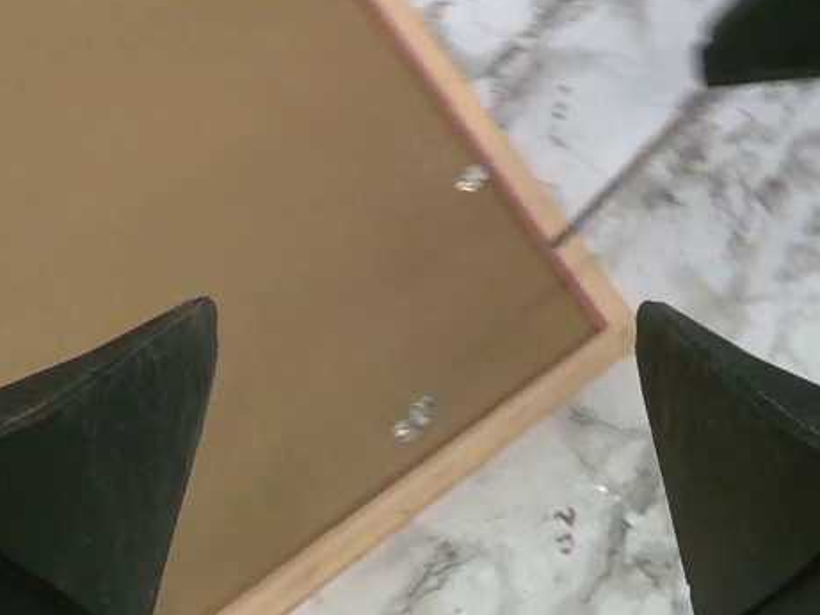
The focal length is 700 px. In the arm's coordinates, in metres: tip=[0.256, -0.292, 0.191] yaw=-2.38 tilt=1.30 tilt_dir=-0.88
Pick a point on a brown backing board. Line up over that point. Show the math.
Brown backing board: pixel (209, 114)
Where the gripper would land: (339, 426)
Error right in the picture ≈ -0.073 m
Error up in the picture ≈ 0.142 m
Picture right, in the arm's axes = (cos(yaw), sin(yaw)) = (cos(-2.38), sin(-2.38)) = (-0.724, -0.690)
Picture up, in the arm's axes = (-sin(yaw), cos(yaw)) = (0.690, -0.724)
Move = error right × picture right + error up × picture up = -0.073 × (-0.724, -0.690) + 0.142 × (0.690, -0.724) = (0.151, -0.052) m
Goal = tip + move = (0.256, -0.292) + (0.151, -0.052) = (0.407, -0.344) m
Length of the move = √(0.151² + (-0.052)²) = 0.160 m
Already lined up (within 0.02 m)? 0.160 ≥ 0.02, so no
